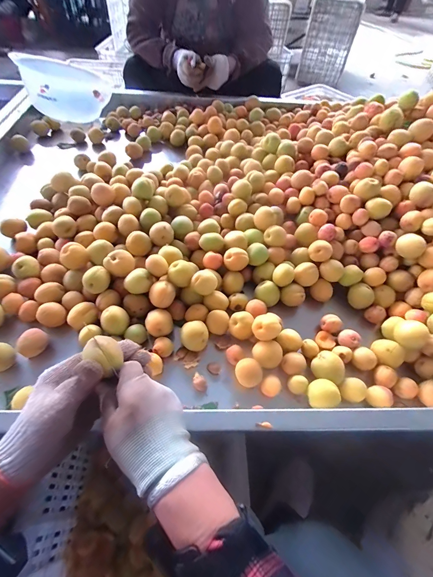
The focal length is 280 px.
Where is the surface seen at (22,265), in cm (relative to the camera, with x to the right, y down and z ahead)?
(-35.1, -4.1, 50.1)

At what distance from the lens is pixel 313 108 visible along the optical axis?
0.889 m

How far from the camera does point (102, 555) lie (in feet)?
1.805

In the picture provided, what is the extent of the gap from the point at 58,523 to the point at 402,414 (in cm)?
63.3

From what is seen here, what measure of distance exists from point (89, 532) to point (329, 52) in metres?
2.847

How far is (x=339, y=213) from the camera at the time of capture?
0.567 m

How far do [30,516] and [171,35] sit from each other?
1.506 meters

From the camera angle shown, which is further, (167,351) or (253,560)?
(167,351)

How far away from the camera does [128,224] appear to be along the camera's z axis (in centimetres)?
54.5

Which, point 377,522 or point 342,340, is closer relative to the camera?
point 342,340

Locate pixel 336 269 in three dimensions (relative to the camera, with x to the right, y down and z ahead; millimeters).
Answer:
(222, -35, 513)

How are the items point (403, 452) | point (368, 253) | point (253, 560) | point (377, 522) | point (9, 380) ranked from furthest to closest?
point (403, 452)
point (377, 522)
point (368, 253)
point (9, 380)
point (253, 560)

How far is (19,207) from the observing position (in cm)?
82.7

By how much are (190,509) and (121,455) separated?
0.254ft

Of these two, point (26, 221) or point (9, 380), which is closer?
point (9, 380)

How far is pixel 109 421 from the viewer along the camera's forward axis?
0.274 metres

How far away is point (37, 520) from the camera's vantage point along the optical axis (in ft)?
1.503

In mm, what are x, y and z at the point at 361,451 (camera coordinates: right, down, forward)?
(389, 439, 745)

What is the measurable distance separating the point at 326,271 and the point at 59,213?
56.6 cm

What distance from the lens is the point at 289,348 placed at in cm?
45.0

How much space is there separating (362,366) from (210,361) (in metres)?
0.250

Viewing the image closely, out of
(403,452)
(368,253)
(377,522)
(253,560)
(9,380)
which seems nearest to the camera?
(253,560)

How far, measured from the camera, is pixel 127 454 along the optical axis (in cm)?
25.9
